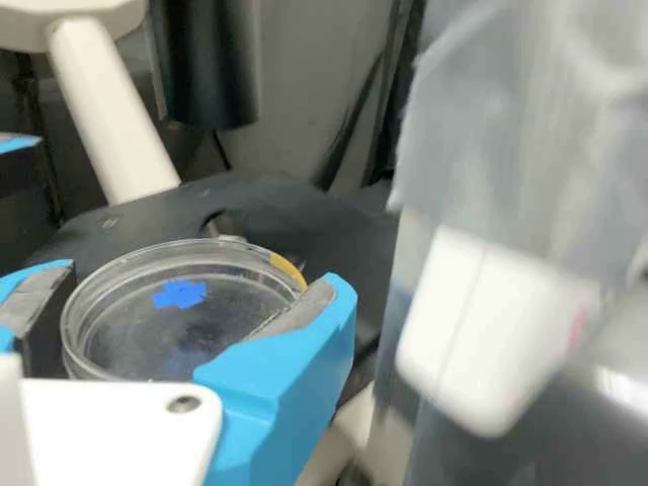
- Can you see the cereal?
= No.
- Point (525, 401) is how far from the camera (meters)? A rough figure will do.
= 0.07
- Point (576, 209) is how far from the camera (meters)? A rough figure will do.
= 0.06
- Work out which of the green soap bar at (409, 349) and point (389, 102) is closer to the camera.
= Not in frame.
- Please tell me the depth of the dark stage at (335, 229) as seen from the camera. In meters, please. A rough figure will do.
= 0.27
